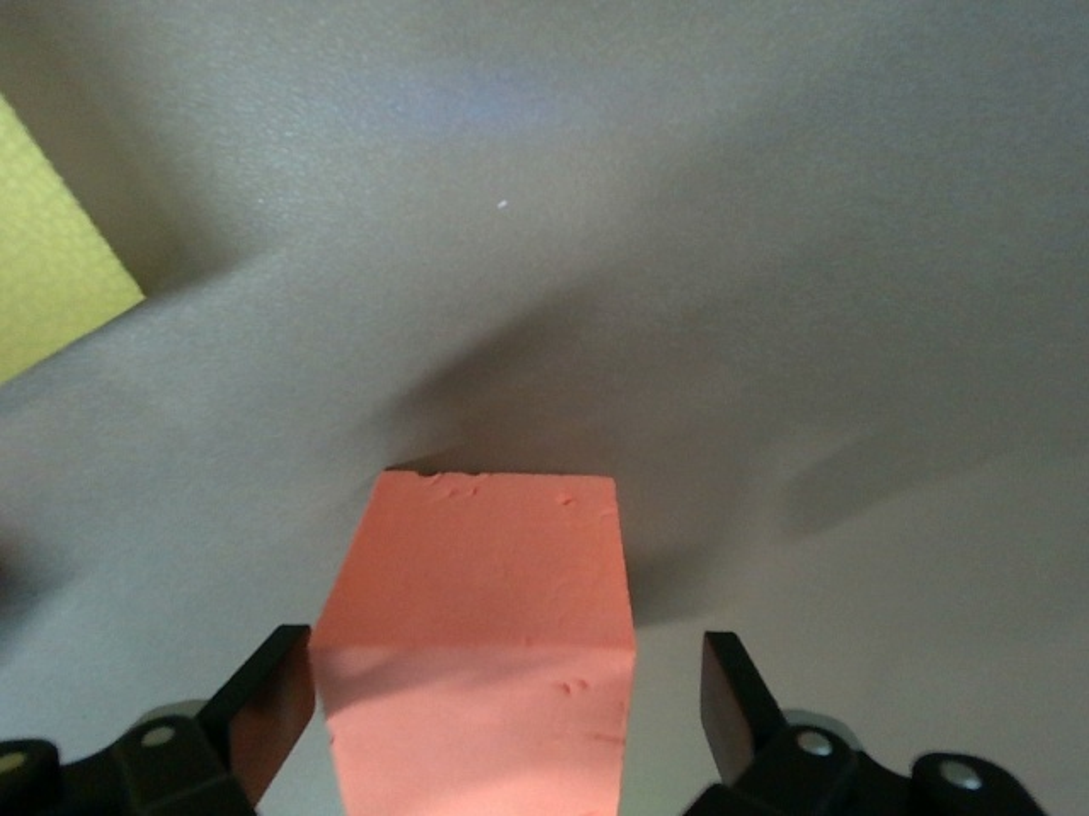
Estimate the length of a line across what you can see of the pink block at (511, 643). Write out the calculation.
Real size ≈ 6.0 cm
Edges: (310, 643), (633, 643)
Size in the image = 633 - 310 = 323 px
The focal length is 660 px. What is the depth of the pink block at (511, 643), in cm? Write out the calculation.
Depth = focal length * real size / size in the image = 660 * 6.0 / 323 = 12.3 cm
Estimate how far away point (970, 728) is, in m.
0.223
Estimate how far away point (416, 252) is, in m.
0.146
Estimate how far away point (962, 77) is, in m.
0.129
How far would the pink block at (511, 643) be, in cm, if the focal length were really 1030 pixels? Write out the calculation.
Depth = focal length * real size / size in the image = 1030 * 6.0 / 323 = 19.1 cm
